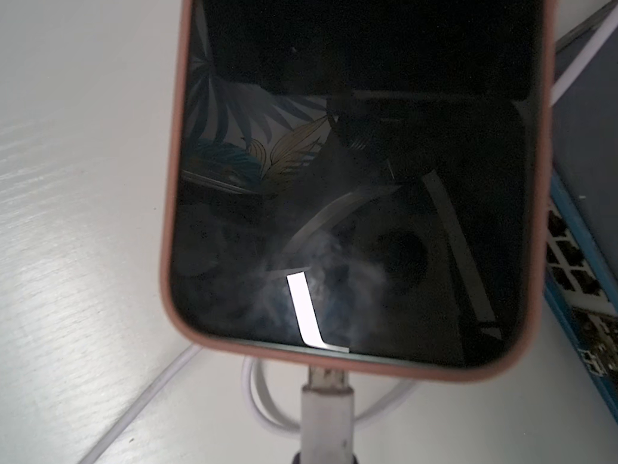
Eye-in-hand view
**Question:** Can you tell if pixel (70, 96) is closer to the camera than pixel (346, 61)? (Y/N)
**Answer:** N

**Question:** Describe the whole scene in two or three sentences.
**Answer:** A phone with a dark, reflective screen and a pinkish case is seen close up over a white surface. A white connector lines up with its bottom edge, and white cables run across the surface. At the right edge is part of a blue and grey object with a row of dark openings.

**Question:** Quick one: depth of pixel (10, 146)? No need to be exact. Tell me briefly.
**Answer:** In camera coordinates, pixel (10, 146) has a depth of 6 inches.

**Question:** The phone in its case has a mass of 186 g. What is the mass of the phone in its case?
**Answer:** 186 g

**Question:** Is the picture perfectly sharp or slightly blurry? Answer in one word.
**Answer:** Blurry

